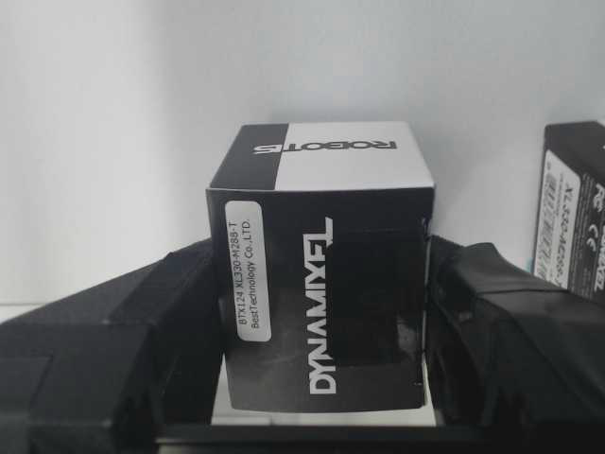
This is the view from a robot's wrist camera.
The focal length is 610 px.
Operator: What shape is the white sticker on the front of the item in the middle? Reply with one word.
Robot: Rectangular
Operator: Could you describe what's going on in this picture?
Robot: A small, mostly black package with white lettering sits between two dark gripper fingers over a pale surface. Its top is part black and part white, and a white sticker is on its front. Another dark package with a printed label is partly visible at the right edge.
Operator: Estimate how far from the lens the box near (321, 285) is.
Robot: The box near (321, 285) sits about 12.6 centimeters away.
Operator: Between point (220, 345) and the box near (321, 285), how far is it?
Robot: Just about 3.3 centimeters.
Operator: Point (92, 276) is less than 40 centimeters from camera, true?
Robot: Yes.
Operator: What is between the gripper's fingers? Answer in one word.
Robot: Box
